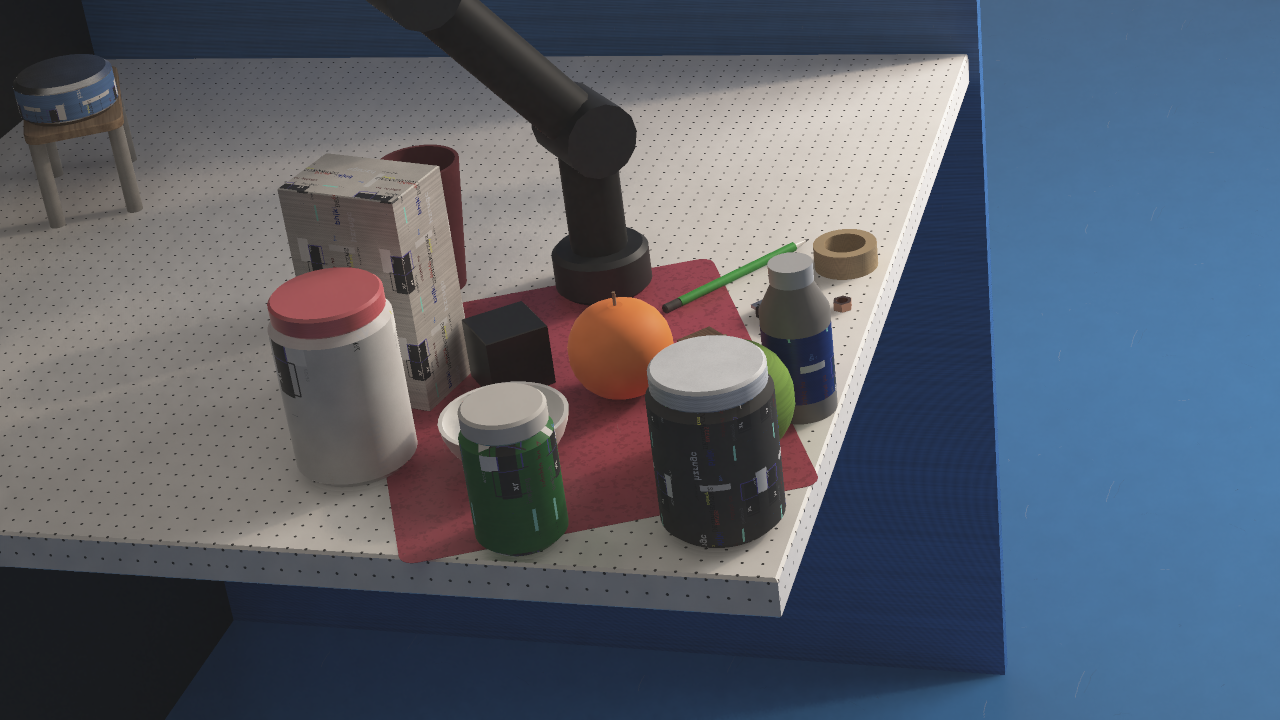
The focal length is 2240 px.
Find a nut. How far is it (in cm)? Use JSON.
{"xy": [842, 304], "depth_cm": 165.0}
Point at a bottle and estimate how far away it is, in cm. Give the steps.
Position in the image: (800, 334)
Edges: (789, 252), (804, 423)
Size in the image = √((804 − 789)² + (423 − 252)²) = 172 px
True size ≈ 11.8 cm
Distance from the camera = focal length × true size / size in the image = 2240 × 11.8 / 172 = 153.7 cm
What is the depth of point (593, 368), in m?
1.543
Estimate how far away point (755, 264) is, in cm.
172.4
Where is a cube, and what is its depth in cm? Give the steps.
Position in the image: (508, 346)
Edges: (467, 354), (549, 340)
Size in the image = √((549 − 467)² + (354 − 340)²) = 83 px
True size ≈ 6.1 cm
Distance from the camera = focal length × true size / size in the image = 2240 × 6.1 / 83 = 164.6 cm
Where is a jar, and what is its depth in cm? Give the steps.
Position in the image: (341, 377)
Edges: (320, 270), (362, 484)
Size in the image = √((362 − 320)² + (484 − 270)²) = 218 px
True size ≈ 14.6 cm
Distance from the camera = focal length × true size / size in the image = 2240 × 14.6 / 218 = 150.0 cm
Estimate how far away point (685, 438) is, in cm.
136.0
